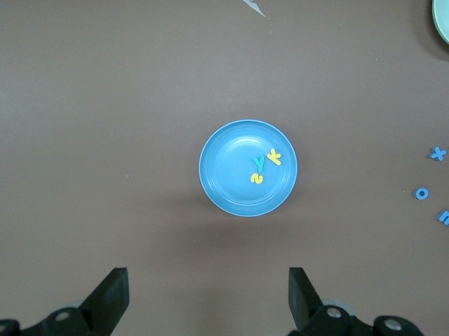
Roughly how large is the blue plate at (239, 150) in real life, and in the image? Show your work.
Physical size ≈ 19.7 cm
Opposite edges: (213, 202), (282, 133)
Apparent size = √((282 − 213)² + (202 − 133)²) = 98 px
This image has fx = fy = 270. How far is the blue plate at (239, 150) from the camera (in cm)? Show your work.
Depth = focal length × physical size / apparent size = 270 × 19.7 / 98 = 54.3 cm
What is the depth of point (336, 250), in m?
0.589
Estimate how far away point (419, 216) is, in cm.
57.2
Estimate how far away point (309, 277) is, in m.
0.600
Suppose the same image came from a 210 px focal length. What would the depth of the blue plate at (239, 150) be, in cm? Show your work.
Depth = focal length × physical size / apparent size = 210 × 19.7 / 98 = 42.2 cm
